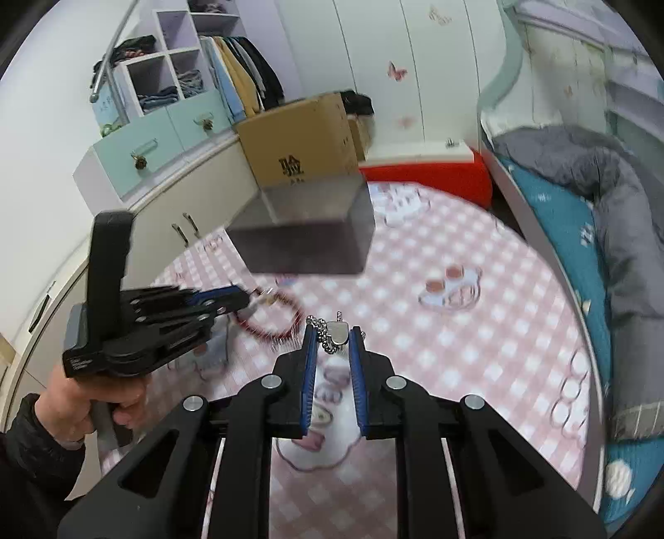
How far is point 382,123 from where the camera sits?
4.781 feet

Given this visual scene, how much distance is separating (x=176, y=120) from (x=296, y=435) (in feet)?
3.927

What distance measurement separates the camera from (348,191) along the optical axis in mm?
249

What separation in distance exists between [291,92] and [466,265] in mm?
1653

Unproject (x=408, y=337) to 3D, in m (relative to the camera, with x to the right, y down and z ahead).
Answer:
(0.061, 0.053, 0.190)

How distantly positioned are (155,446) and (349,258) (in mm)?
215

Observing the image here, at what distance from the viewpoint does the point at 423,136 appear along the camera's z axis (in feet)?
4.721

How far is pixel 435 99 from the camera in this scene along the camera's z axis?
1.241m

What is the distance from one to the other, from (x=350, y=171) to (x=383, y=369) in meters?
1.180

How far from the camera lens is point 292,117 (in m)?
0.914

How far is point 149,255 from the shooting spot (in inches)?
27.25

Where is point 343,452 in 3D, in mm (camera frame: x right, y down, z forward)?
(8, 119, 137)

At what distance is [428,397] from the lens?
6.9 centimetres

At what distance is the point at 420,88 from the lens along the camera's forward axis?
121.7 centimetres

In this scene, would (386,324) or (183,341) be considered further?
(386,324)

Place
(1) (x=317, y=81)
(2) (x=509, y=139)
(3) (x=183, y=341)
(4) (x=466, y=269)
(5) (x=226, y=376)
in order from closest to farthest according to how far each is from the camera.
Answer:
(3) (x=183, y=341), (5) (x=226, y=376), (4) (x=466, y=269), (2) (x=509, y=139), (1) (x=317, y=81)

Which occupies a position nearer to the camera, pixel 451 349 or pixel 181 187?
pixel 451 349
